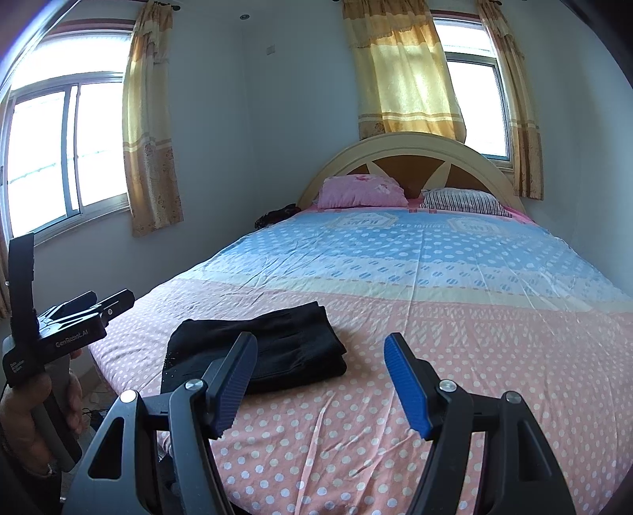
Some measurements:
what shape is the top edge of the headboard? It's a rounded arch.
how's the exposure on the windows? The windows are blown out to nearly white by the bright daylight.
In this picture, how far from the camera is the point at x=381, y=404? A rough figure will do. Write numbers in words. Two hundred seventy-two millimetres.
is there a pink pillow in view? Yes, there's a pink pillow by the headboard.
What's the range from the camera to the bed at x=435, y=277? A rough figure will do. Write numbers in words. Five hundred seventy-two millimetres.
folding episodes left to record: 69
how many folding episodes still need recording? There are 69 folding episodes left to record.
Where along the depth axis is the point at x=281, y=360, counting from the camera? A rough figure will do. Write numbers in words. Three hundred forty-four millimetres.
